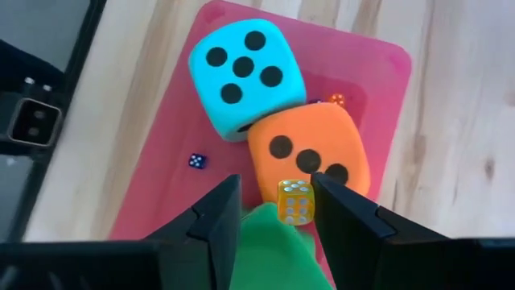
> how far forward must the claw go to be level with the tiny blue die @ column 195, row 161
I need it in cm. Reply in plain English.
For the fingertips to be even with the tiny blue die @ column 195, row 161, the arm must advance 15.0cm.
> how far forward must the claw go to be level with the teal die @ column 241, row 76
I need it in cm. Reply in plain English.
For the fingertips to be even with the teal die @ column 241, row 76, the arm must advance 11.0cm.
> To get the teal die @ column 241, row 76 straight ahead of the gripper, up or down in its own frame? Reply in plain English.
To aim directly at the teal die @ column 241, row 76, the end effector must shift, in its own frame, up.
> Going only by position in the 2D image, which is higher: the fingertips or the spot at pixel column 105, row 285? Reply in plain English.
The fingertips are higher in the 2D image.
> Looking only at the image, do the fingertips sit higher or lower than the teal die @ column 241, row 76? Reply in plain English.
In the image, the fingertips appear lower than the teal die @ column 241, row 76.
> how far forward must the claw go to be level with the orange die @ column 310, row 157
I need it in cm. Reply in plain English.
For the fingertips to be even with the orange die @ column 310, row 157, the arm must advance 7.5cm.
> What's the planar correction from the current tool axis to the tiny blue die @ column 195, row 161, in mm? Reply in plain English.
The in-plane displacement from the gripper axis to the tiny blue die @ column 195, row 161 amounts to 73mm to the left and 55mm down.
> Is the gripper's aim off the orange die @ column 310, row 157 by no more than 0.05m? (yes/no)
yes
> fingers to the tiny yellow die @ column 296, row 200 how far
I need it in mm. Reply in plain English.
Right now, the tiny yellow die @ column 296, row 200 is 14mm from the gripper tips.
